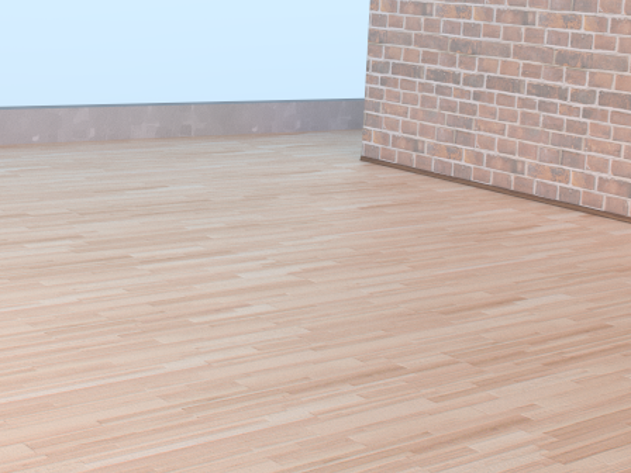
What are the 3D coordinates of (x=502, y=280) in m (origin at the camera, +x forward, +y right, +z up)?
(3.14, 0.47, -0.11)

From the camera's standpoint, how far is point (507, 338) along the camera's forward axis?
2.64 m

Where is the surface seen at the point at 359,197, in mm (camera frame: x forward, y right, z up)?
(4214, 150, 131)

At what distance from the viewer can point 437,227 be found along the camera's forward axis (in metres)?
3.78

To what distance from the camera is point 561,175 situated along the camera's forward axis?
4205 millimetres

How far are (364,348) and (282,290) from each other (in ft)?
1.54

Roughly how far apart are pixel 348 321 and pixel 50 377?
0.70 metres

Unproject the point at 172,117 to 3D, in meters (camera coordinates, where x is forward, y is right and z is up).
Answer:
(5.43, -0.61, 0.52)

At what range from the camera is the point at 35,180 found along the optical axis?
424cm

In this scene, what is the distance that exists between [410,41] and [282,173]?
72cm

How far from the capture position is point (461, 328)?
270cm

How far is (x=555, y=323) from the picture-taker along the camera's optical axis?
109 inches

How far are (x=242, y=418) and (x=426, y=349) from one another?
0.55 meters

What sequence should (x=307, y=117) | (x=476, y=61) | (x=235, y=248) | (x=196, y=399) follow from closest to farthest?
(x=196, y=399) → (x=235, y=248) → (x=476, y=61) → (x=307, y=117)

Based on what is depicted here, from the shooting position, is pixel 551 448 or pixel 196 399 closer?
pixel 551 448

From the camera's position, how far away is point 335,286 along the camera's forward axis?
3.02 metres

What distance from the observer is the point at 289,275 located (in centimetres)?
311

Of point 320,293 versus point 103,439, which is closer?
point 103,439

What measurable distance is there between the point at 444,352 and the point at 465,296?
0.47 m

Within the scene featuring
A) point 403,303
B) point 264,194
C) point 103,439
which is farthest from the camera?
point 264,194

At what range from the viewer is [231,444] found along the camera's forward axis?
201 centimetres

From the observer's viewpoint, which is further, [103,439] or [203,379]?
[203,379]

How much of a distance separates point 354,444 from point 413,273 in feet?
3.90
